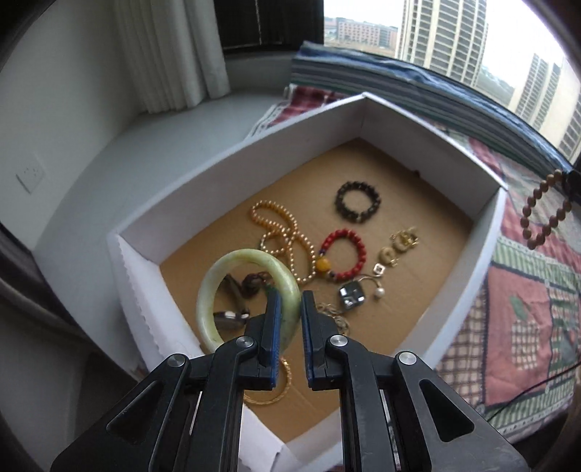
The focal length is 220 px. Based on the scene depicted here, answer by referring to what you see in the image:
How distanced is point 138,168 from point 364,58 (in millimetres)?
679

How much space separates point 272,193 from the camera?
34.6cm

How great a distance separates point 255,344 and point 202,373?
2.3cm

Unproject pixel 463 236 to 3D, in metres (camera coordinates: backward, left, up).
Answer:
(-0.291, -0.293, 0.008)

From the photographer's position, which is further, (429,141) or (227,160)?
(429,141)

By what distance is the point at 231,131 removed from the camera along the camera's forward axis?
0.477 metres

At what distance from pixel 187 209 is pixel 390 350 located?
0.306 metres

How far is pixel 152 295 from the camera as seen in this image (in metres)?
0.207

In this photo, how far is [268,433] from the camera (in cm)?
17.3

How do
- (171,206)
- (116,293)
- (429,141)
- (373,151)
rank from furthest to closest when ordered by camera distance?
1. (373,151)
2. (429,141)
3. (116,293)
4. (171,206)

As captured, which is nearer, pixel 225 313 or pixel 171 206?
pixel 225 313

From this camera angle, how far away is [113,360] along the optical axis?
22.0 centimetres

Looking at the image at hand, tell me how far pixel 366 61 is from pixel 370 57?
26 millimetres

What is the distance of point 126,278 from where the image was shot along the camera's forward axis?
17.5 cm

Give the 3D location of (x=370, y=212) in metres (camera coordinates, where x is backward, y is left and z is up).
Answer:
(-0.312, -0.120, 0.042)

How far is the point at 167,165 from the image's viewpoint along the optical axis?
433mm

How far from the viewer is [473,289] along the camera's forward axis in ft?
0.502

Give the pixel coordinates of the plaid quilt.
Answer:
[527, 320]
